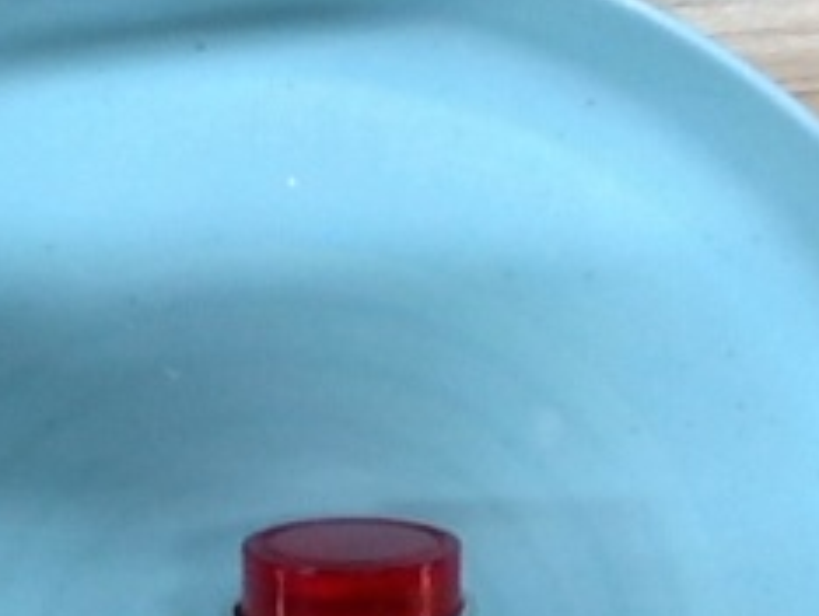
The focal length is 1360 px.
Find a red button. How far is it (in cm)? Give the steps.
Pixel: (344, 575)
Edge pixels: (243, 581), (460, 581)
Size in pixels = 460 − 243 = 217 px
True size ≈ 2.3 cm
Depth = focal length × true size ÷ size in pixels = 1360 × 2.3 ÷ 217 = 14.4 cm
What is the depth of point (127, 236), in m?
0.150
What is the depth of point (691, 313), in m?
0.154
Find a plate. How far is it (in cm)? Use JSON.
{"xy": [134, 239], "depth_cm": 15.0}
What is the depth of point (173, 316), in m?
0.152
